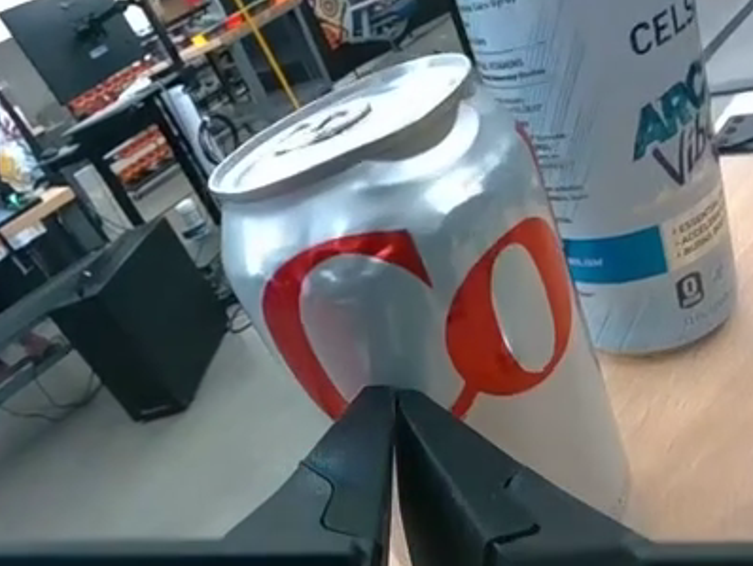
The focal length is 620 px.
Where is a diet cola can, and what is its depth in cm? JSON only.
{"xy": [426, 284], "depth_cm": 10.2}
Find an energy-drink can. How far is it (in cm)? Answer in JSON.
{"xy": [615, 131], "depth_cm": 15.8}
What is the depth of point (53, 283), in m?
2.395
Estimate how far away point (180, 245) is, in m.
2.527
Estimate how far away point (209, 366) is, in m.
2.461
